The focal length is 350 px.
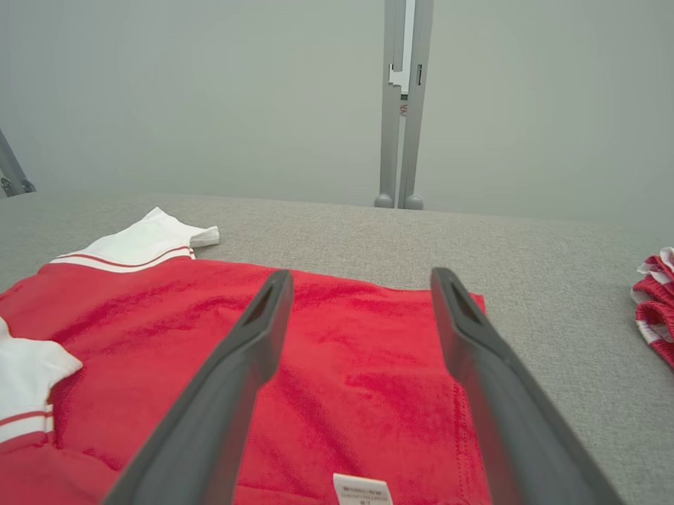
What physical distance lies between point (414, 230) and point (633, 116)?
0.522 m

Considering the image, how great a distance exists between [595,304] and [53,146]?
114.3cm

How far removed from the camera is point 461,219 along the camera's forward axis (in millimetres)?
439

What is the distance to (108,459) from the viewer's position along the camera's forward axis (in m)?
0.202

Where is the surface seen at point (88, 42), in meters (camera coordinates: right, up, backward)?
(-0.511, 0.434, -0.705)

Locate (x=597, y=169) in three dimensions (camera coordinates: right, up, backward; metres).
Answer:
(0.510, 0.163, -0.651)

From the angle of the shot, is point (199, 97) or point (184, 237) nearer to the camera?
point (184, 237)

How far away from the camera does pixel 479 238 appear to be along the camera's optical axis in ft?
1.280

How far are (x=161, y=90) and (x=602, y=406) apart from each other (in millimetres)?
878

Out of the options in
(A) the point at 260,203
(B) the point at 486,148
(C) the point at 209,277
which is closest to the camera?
(C) the point at 209,277

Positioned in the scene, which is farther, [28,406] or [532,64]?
[532,64]

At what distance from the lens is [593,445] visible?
7.90 inches

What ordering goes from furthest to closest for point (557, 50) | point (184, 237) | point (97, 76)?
point (97, 76), point (557, 50), point (184, 237)

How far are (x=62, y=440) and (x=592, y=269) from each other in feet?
1.503

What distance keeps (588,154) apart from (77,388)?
0.826 metres

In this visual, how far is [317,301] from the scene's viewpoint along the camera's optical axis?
297 millimetres

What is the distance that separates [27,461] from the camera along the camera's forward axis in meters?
0.194

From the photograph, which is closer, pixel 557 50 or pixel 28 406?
pixel 28 406

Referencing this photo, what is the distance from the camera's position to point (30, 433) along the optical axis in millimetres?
203

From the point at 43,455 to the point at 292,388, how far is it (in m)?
0.145

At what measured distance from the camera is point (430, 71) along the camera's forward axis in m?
0.625

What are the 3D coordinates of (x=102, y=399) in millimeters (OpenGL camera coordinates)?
(-160, -101, -238)

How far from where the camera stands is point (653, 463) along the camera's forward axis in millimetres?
191
